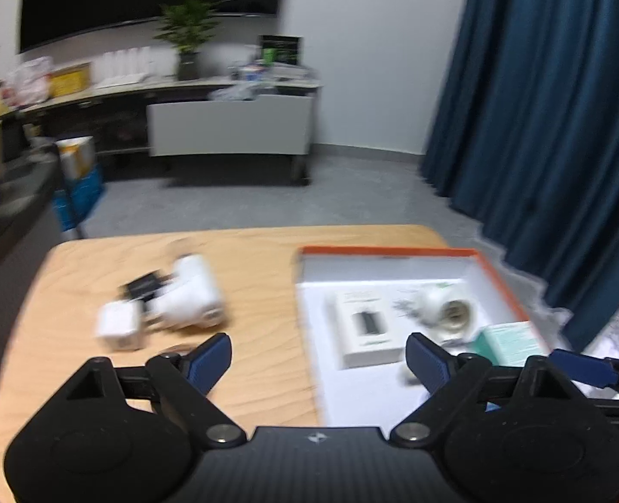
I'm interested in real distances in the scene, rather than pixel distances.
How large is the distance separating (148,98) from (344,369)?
1.259 meters

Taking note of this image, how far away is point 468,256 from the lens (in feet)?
1.238

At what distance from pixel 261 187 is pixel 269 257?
1030mm

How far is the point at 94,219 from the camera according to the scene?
105.0cm

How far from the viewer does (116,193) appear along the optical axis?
1209 millimetres

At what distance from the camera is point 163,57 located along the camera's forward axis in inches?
47.83

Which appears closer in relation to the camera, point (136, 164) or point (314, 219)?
point (314, 219)

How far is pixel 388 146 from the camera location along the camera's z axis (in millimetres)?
1768

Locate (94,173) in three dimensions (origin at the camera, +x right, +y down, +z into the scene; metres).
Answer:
(-0.899, -0.335, 1.090)

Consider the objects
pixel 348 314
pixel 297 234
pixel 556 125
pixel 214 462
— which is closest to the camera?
pixel 214 462

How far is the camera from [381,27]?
129.8cm

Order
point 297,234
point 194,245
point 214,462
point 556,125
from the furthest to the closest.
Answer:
point 556,125 → point 297,234 → point 194,245 → point 214,462

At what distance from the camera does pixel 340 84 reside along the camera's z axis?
1.498 metres

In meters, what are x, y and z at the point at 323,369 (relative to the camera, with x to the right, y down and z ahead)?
(0.012, 0.106, 0.272)

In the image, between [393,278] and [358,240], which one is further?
[358,240]

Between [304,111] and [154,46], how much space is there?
85.0 cm

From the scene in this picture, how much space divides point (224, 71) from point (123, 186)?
2.400ft

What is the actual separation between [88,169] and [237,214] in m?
0.688

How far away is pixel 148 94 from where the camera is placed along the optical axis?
104.7 centimetres

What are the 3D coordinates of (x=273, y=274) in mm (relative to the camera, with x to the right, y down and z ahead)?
(-41, 26, 368)

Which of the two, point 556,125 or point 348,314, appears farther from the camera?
point 556,125

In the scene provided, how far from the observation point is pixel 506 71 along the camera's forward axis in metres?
1.007

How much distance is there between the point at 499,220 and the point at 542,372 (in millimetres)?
1356
